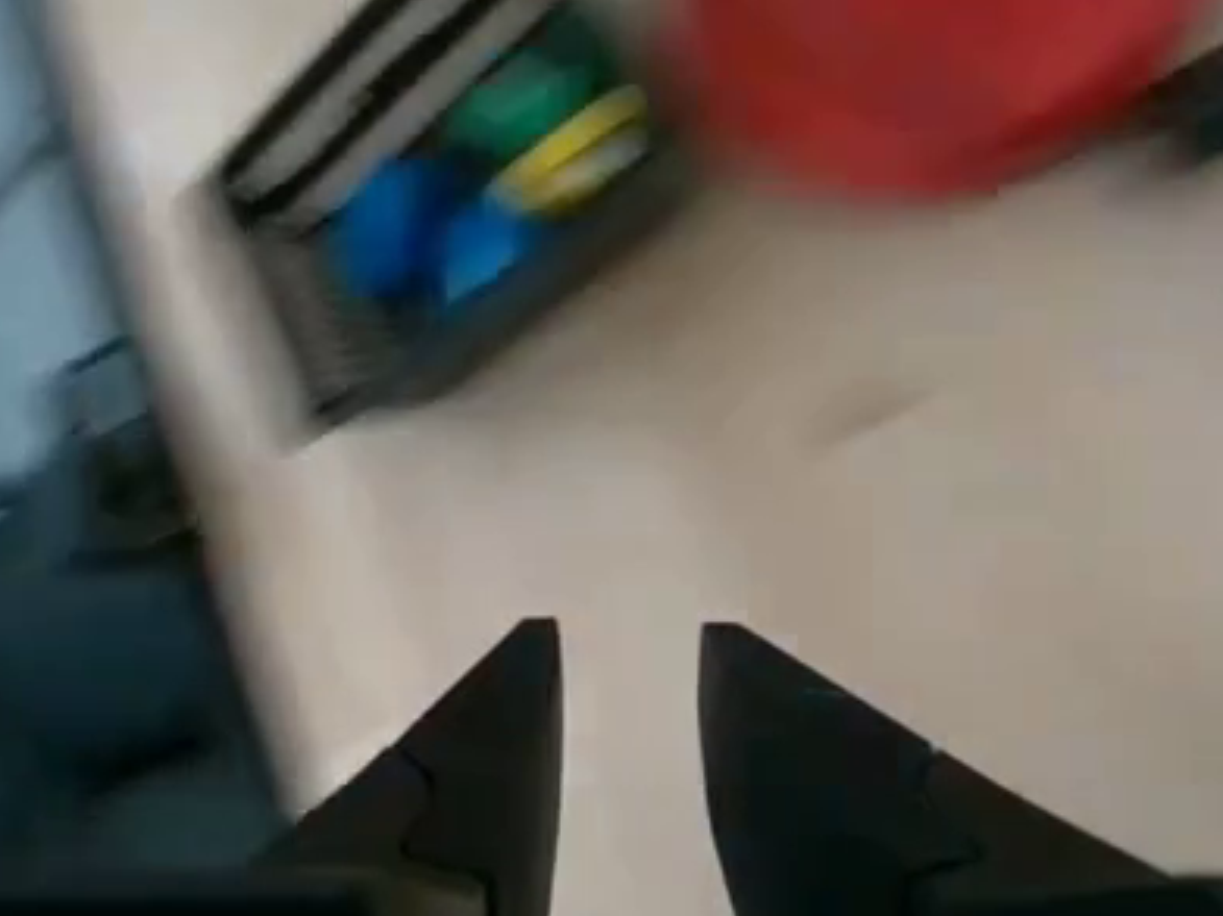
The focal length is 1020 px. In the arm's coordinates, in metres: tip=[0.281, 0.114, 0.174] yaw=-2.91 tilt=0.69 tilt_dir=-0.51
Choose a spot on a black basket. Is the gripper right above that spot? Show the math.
Black basket: at (467, 1)
Where the gripper would land: (951, 619)
Offset right in the picture ~ -0.135 m
Offset up in the picture ~ 0.197 m
Picture right, in the arm's axes = (cos(yaw), sin(yaw)) = (cos(-2.91), sin(-2.91)) = (-0.973, -0.230)
Picture up, in the arm's axes = (-sin(yaw), cos(yaw)) = (0.230, -0.973)
Move = offset right * picture right + offset up * picture up = -0.135 * (-0.973, -0.230) + 0.197 * (0.230, -0.973) = (0.177, -0.161) m
New position = tip + move = (0.281, 0.114) + (0.177, -0.161) = (0.458, -0.047) m
Length of the move = sqrt(0.177**2 + (-0.161)**2) = 0.239 m
Lined up (within 0.02 m)? 0.239 >= 0.02, so no
